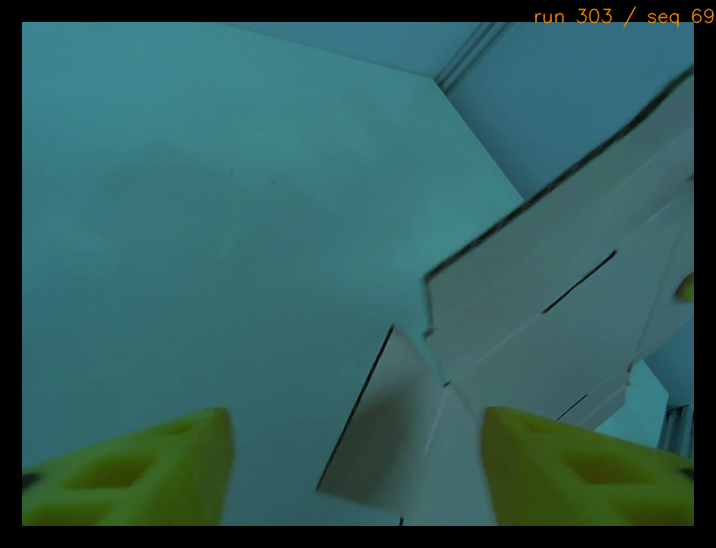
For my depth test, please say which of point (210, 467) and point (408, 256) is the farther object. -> I think point (408, 256).
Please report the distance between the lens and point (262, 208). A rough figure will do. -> The camera is 35 cm from point (262, 208).
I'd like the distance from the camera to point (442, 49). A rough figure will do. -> Approximately 74 cm.
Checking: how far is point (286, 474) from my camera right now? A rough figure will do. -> The camera is 25 cm from point (286, 474).
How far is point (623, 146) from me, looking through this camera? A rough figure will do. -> Depth: 9 cm.
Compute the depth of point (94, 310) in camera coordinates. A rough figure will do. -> Looks like 23 cm.
